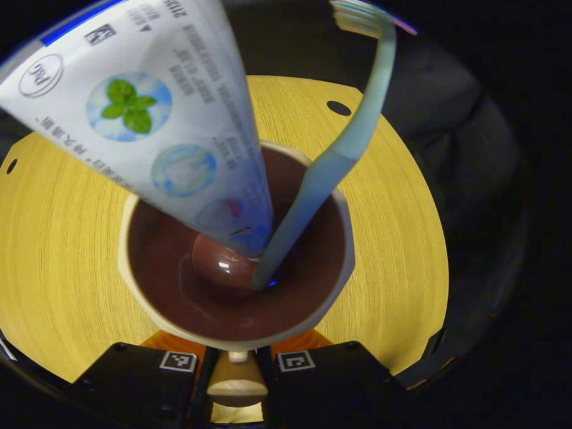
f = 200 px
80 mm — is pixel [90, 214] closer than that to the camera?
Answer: No
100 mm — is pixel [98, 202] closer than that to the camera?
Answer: No
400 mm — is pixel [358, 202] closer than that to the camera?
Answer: Yes
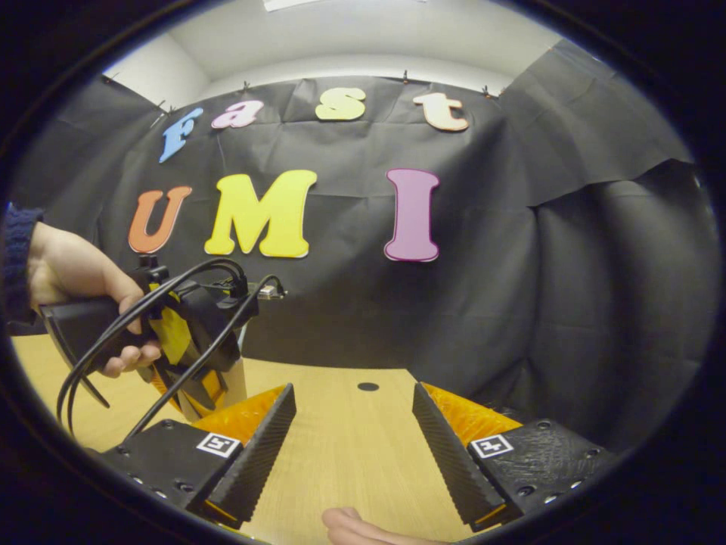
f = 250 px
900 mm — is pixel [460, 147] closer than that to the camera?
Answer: Yes
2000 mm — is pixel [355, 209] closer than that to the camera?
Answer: Yes
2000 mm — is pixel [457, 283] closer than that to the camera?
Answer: Yes
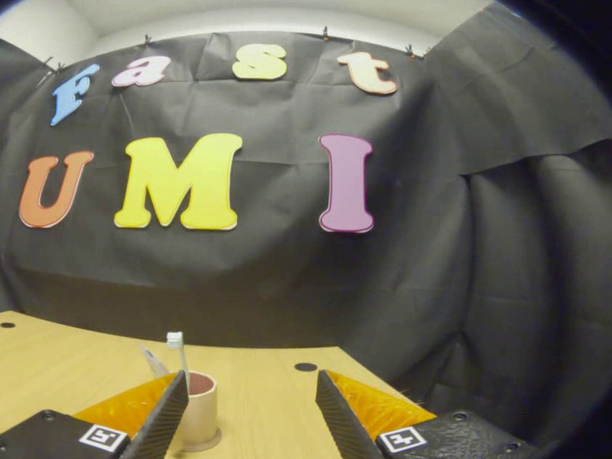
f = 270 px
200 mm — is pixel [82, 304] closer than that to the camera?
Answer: No
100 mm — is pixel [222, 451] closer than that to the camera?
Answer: No
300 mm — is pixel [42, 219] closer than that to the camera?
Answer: No
